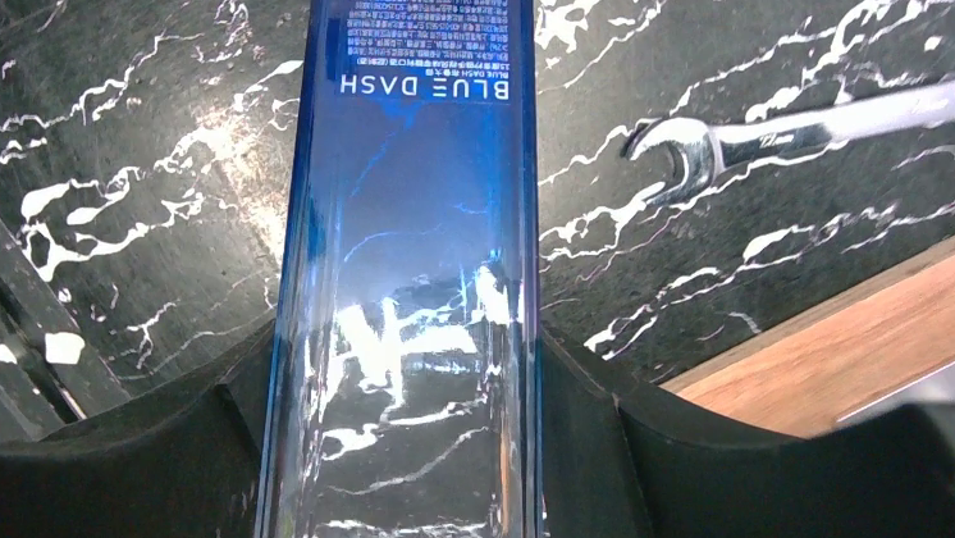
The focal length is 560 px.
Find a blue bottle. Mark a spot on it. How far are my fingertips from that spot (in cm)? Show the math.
Where the fingertips would meet: pixel (410, 325), depth: about 14.9 cm
Blue bottle: pixel (402, 452), depth: about 11.5 cm
Forward = object depth - fingertip depth = 11.5 - 14.9 = -3.4 cm
Right of the fingertips: about -0.1 cm
Down from the fingertips: about 2.2 cm
Total distance = sqrt(forward^2 + right^2 + down^2) = sqrt((-3.4)^2 + (-0.1)^2 + 2.2^2) = 4.1 cm
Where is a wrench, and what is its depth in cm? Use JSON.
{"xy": [712, 149], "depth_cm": 27.5}
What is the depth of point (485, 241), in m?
0.126
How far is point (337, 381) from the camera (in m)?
0.119
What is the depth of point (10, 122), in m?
0.247
